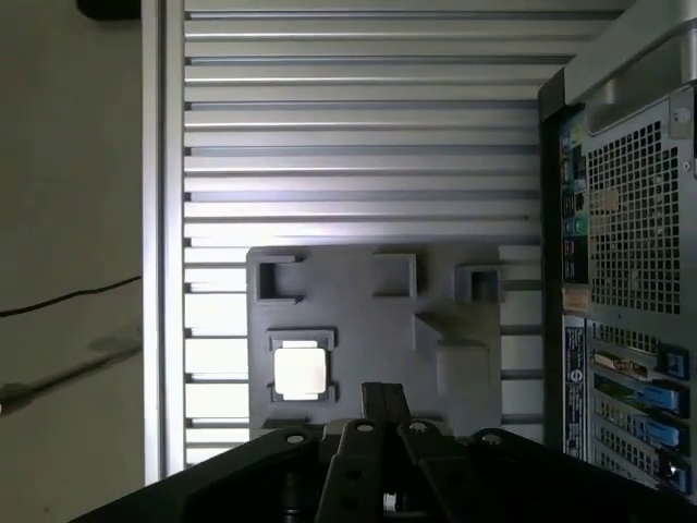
[INFO] the cpu at (300, 372) depth: 35.6 cm
[INFO] the grey fixture at (359, 328) distance to camera: 37.1 cm
[INFO] estimated 3D distance, the cpu at (300, 372) to the grey fixture at (359, 328): 6.2 cm
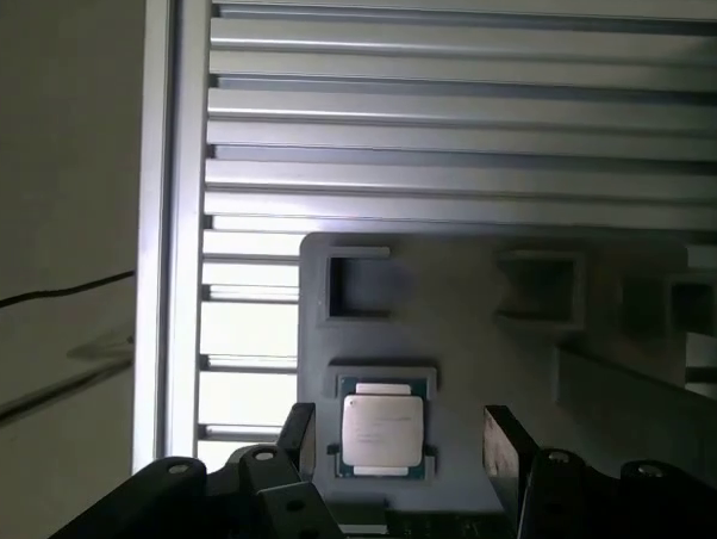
[INFO] the surface at (292, 97) depth: 26.7 cm
[INFO] the cpu at (382, 426) distance to camera: 24.5 cm
[INFO] estimated 3D distance, the cpu at (382, 426) to the surface at (1, 408): 122.5 cm
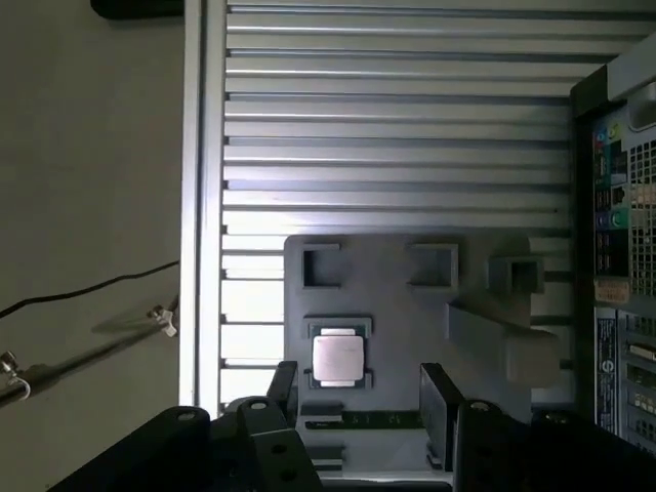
[INFO] the surface at (2, 100) depth: 117.8 cm
[INFO] the surface at (332, 384) distance to camera: 34.1 cm
[INFO] estimated 3D distance, the surface at (391, 339) to the surface at (133, 263): 103.2 cm
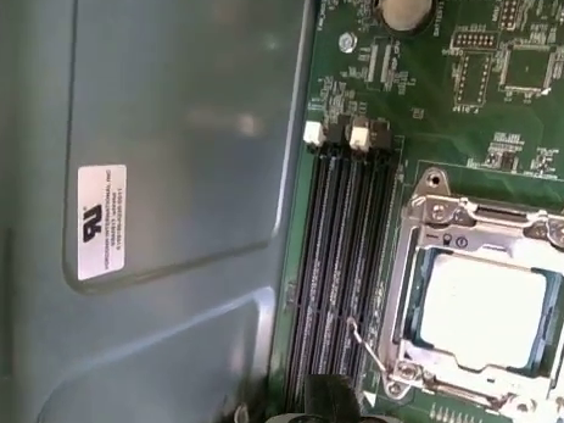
[INFO] the cpu at (480, 305) depth: 18.4 cm
[INFO] the board at (487, 103) distance to camera: 18.6 cm
[INFO] estimated 3D distance, the cpu at (480, 305) to the board at (487, 103): 7.8 cm
